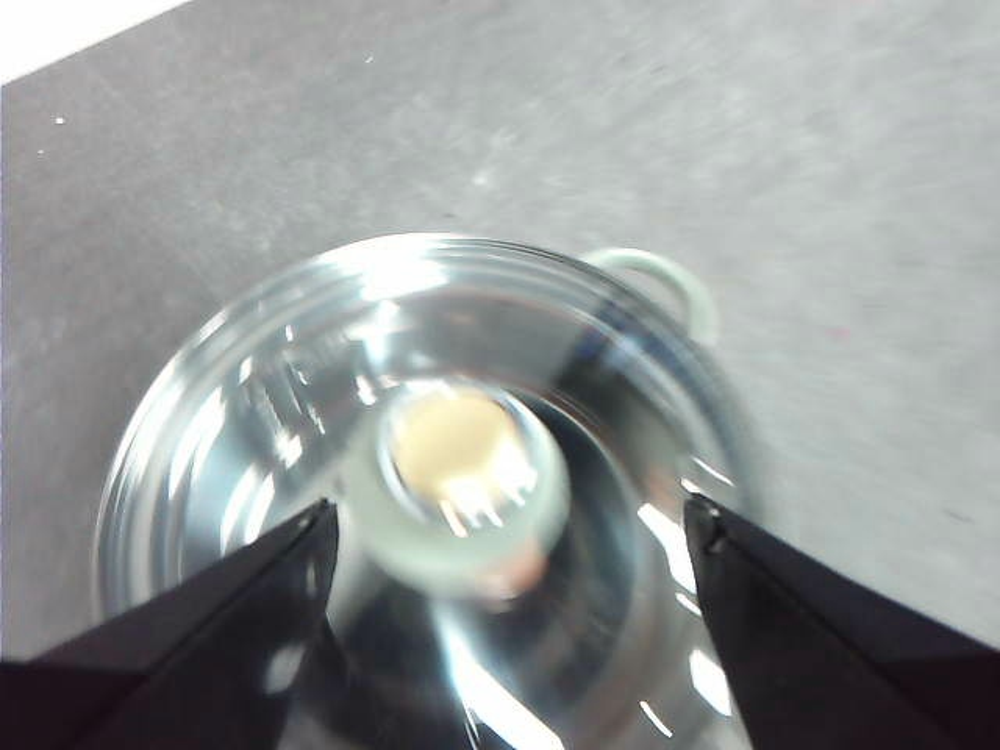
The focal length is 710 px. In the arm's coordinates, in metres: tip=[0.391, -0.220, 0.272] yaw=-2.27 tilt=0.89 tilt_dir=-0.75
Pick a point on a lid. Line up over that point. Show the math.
Lid: at (505, 421)
Where the gripper would land: (483, 693)
Gap right in the picture ≈ 0.003 m
Gap up in the picture ≈ 0.054 m
Picture right, in the arm's axes = (cos(yaw), sin(yaw)) = (cos(-2.27), sin(-2.27)) = (-0.644, -0.765)
Picture up, in the arm's axes = (-sin(yaw), cos(yaw)) = (0.765, -0.644)
Move = gap right × picture right + gap up × picture up = 0.003 × (-0.644, -0.765) + 0.054 × (0.765, -0.644) = (0.039, -0.037) m
Goal = tip + move = (0.391, -0.220) + (0.039, -0.037) = (0.430, -0.257) m
Length of the move = √(0.039² + (-0.037)²) = 0.054 m
Lined up to begin with (within 0.02 m)? 0.054 ≥ 0.02, so no
